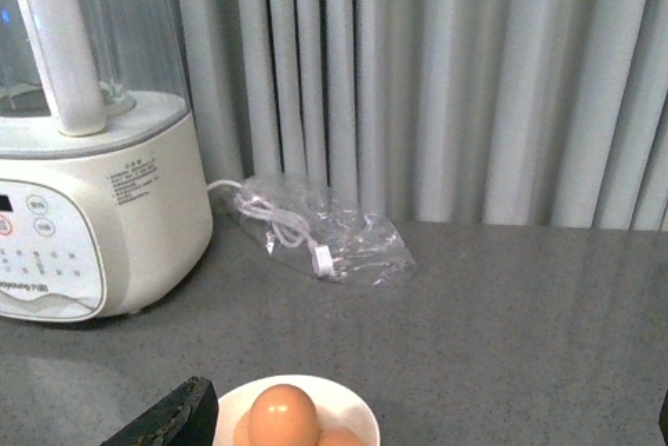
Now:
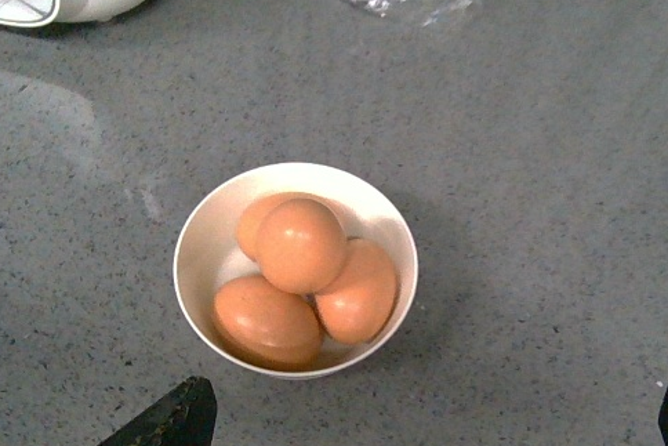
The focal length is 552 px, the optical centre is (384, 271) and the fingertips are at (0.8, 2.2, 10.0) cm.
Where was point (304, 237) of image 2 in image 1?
[285, 409]
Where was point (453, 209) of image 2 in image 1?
[413, 404]
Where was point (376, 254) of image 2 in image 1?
[346, 434]
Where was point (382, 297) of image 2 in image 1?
out of view
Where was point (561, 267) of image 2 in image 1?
[511, 435]
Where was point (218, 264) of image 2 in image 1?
out of view
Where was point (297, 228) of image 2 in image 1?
[279, 403]
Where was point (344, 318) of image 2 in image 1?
out of view
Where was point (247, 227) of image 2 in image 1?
[242, 428]
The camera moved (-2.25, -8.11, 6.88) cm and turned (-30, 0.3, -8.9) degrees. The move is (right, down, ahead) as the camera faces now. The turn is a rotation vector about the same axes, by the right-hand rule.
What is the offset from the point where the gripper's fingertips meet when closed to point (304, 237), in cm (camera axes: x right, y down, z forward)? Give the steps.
Same point in image 1: (285, 409)
Lens distortion: small
Corrected for the turn = (285, 409) rotated by (30, -0.3, 8.9) degrees = (283, 96)
Shift in y = 96 - 237 = -141 px
Pixels from centre = 96 - 271 = -175 px
Depth = (focal length * move down - pixels from centre * move ahead) / shift = (552 * (-8.11) - (-175) * 6.88) / (-141) = (-4476.72 - (-1204)) / (-141) = -3272.72 / (-141) = 23.2 cm
Right of the camera = (x - centre x) * depth / focal length = (304 - 384) * 23.2 / 552 = -3.4 cm
Down from the camera = (y - centre y) * depth / focal length = (237 - 271) * 23.2 / 552 = -1.4 cm
From the fingertips = (right, down, depth) - fingertips = (-3.4, -1.4, 23.2) - (0.8, 2.2, 10.0) = (-4.2, -3.6, 13.2) cm
Between the fingers? no
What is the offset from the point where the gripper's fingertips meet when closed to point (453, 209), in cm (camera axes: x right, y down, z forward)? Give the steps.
Same point in image 1: (413, 404)
Lens distortion: small
Corrected for the turn = (413, 404) rotated by (30, -0.3, 8.9) degrees = (412, 112)
Shift in y = 112 - 209 = -97 px
Pixels from centre = 112 - 271 = -159 px
Depth = (focal length * move down - pixels from centre * move ahead) / shift = (552 * (-8.11) - (-159) * 6.88) / (-97) = (-4476.72 - (-1093.92)) / (-97) = -3382.8 / (-97) = 34.9 cm
Right of the camera = (x - centre x) * depth / focal length = (453 - 384) * 34.9 / 552 = 4.4 cm
Down from the camera = (y - centre y) * depth / focal length = (209 - 271) * 34.9 / 552 = -3.9 cm
From the fingertips = (right, down, depth) - fingertips = (4.4, -3.9, 34.9) - (0.8, 2.2, 10.0) = (3.6, -6.1, 24.9) cm
Between the fingers? no
